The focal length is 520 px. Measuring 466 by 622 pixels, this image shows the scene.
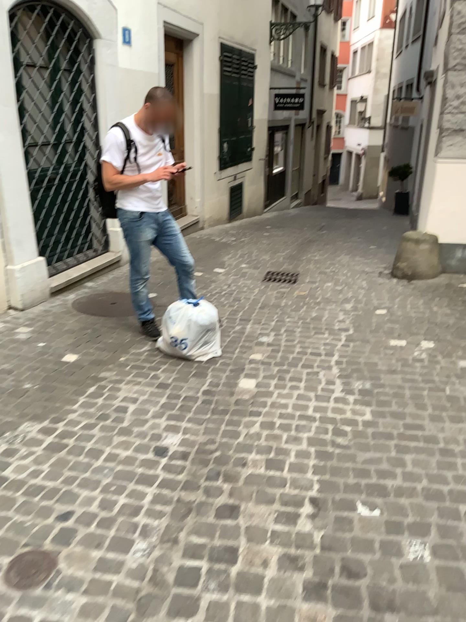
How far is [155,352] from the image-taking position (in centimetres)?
363

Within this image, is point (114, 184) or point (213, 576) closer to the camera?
point (213, 576)

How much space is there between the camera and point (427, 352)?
3.58 m

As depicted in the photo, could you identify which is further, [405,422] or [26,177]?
[26,177]

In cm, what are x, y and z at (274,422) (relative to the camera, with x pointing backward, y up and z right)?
(-275, -60, 21)

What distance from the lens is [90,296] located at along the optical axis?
15.3 ft

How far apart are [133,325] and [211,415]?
58.6 inches

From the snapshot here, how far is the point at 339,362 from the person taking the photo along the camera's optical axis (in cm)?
347

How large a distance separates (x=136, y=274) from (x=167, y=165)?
0.80 metres

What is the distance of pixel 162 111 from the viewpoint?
3.34 meters

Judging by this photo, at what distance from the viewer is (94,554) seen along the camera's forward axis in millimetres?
1898

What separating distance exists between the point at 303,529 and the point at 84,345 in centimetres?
223

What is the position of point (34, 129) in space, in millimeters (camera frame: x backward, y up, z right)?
(-4410, 1529, -1698)

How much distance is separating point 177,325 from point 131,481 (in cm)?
128

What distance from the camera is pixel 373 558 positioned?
186cm

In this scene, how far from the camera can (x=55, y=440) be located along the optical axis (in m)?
2.56

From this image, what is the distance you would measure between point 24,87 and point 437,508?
13.8 ft

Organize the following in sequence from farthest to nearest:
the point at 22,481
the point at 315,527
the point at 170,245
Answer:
the point at 170,245, the point at 22,481, the point at 315,527

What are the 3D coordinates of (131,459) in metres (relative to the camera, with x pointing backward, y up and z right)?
(-2.44, -0.70, -0.48)

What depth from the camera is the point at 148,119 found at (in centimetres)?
334

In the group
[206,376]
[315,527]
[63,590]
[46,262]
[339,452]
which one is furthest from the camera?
[46,262]

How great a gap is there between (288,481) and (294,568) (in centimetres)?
49

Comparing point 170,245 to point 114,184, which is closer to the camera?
point 114,184
